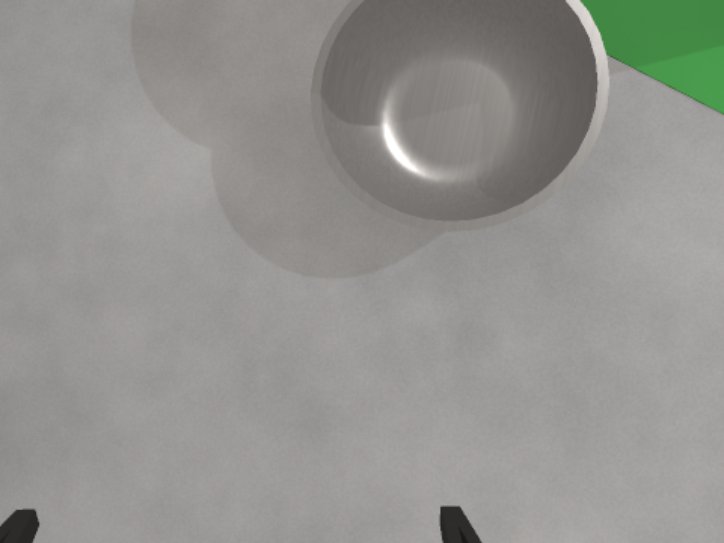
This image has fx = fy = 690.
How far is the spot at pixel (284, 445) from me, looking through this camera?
Approx. 0.216m

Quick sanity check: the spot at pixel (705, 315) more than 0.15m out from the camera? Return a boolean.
True

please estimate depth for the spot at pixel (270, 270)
Approx. 0.225m

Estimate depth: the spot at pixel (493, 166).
Approx. 0.213m

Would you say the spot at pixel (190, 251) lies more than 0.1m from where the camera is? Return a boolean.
True

